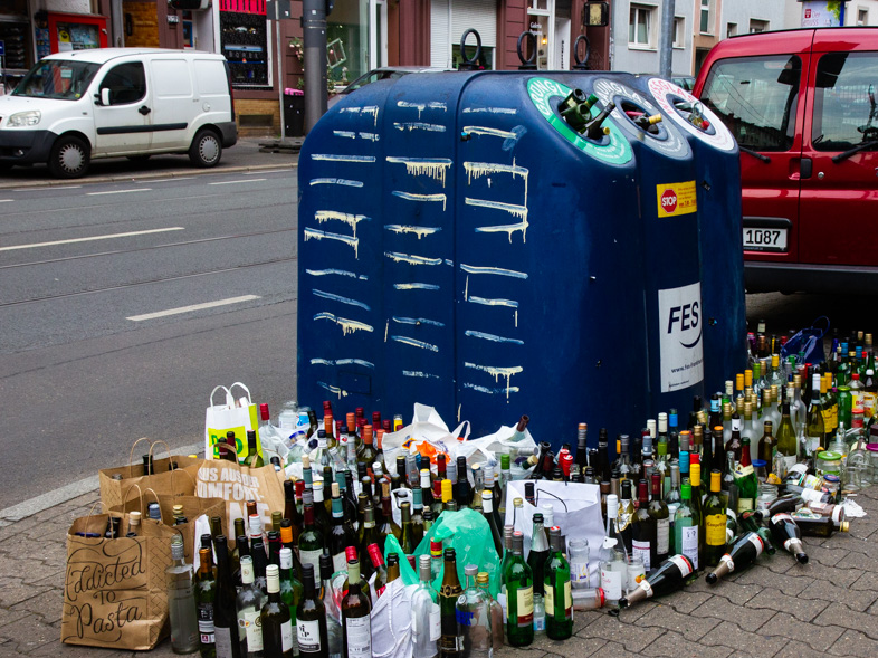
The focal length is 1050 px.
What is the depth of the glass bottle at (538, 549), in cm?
393.0
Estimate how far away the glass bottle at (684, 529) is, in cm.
428.9
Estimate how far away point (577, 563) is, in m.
4.082
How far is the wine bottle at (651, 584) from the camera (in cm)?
413.7
